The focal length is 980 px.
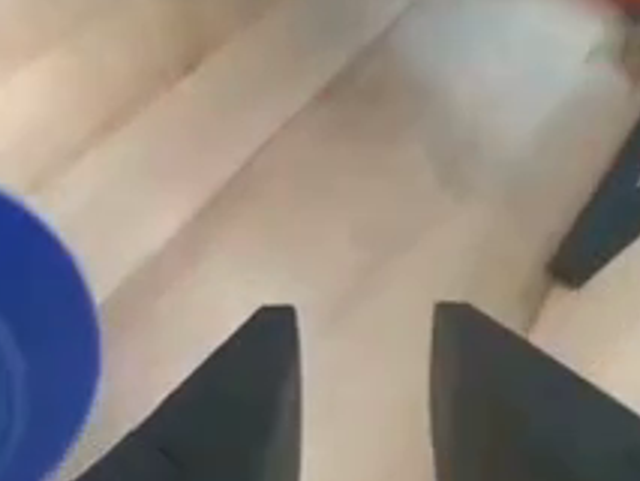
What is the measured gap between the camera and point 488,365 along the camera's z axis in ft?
0.294

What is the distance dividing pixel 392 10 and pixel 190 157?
0.538ft

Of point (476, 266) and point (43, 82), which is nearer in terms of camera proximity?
point (43, 82)

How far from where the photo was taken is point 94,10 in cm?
42.6

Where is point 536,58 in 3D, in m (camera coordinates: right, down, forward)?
(0.117, -0.099, 0.534)

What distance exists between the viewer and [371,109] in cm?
46.0

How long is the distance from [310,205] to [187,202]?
0.054m

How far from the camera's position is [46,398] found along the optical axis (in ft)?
0.993

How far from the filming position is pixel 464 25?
0.525 meters

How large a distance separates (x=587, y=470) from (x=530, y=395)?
13 millimetres

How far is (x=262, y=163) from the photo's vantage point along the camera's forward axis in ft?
1.364

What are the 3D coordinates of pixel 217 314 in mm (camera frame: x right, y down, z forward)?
(-38, 27, 367)

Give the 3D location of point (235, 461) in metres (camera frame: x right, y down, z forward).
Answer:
(-0.006, 0.015, 0.070)

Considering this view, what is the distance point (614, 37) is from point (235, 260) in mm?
309

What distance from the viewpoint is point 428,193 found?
444mm

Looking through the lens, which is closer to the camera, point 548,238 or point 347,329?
point 347,329

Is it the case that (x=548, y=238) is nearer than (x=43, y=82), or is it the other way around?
(x=43, y=82)

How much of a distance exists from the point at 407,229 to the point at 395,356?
63 mm

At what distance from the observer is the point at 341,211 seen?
418 mm

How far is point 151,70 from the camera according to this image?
42.0cm

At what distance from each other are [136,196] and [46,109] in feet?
0.169
